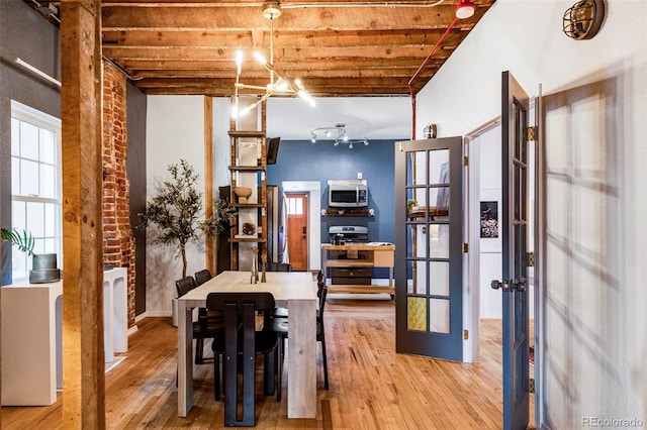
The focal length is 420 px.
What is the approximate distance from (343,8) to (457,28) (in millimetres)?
1089

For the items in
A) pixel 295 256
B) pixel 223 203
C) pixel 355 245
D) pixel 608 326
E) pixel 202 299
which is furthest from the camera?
pixel 295 256

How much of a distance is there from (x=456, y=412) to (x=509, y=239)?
136 centimetres

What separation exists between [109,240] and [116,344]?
3.80ft

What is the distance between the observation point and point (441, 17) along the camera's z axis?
3.62m

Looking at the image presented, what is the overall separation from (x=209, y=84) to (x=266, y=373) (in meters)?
3.91

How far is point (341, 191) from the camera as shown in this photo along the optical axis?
874cm

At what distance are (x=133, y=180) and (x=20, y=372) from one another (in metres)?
2.77

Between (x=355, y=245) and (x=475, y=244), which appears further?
(x=355, y=245)

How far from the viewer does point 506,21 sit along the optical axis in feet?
9.92

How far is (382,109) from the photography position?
263 inches

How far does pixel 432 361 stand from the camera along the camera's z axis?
3955 millimetres

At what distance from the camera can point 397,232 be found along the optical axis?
13.9ft

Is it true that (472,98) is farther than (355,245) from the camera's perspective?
No

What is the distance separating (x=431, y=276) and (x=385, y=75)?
2.59 m

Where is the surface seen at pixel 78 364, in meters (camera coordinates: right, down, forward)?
(-1.20, 0.74, 2.06)

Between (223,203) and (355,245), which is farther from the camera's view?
(355,245)

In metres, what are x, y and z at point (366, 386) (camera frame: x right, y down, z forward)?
(0.34, 1.37, 3.35)

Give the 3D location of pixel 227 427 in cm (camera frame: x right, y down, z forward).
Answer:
(-61, 136, 268)

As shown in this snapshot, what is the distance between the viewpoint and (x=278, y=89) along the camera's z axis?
334cm

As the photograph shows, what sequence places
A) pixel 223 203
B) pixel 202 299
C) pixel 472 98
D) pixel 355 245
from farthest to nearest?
pixel 355 245 → pixel 223 203 → pixel 472 98 → pixel 202 299

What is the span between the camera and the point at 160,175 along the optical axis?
5.62 metres

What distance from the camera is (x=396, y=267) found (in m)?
4.21
